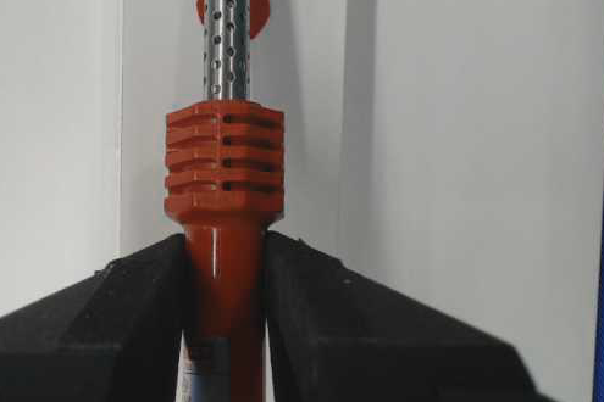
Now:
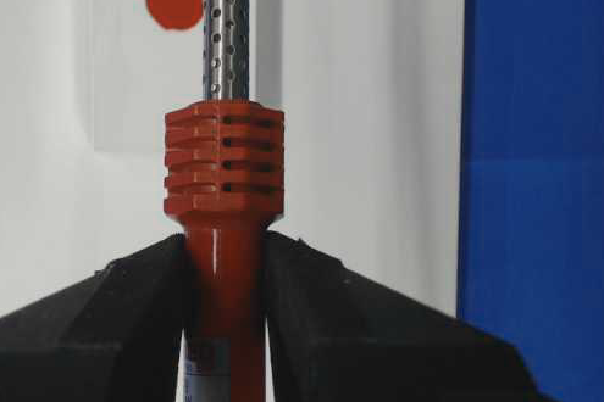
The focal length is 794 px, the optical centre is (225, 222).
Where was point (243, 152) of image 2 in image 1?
moved
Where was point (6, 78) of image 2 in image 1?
hidden
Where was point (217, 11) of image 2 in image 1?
moved
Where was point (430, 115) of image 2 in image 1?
[555, 372]
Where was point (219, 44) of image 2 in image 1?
moved
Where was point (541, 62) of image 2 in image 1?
out of view
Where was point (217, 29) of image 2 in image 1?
moved
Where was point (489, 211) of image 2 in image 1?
out of view
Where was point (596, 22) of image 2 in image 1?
out of view
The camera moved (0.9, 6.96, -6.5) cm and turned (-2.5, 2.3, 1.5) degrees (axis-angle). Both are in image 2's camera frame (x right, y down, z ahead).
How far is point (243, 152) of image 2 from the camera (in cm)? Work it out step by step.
Match in image 1: it moved, so can't triangulate
Depth by eye ≈ 14.9 cm
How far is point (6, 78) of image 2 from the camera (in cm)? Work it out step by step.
Match in image 1: hidden, so can't triangulate
Depth by eye ≈ 26.9 cm
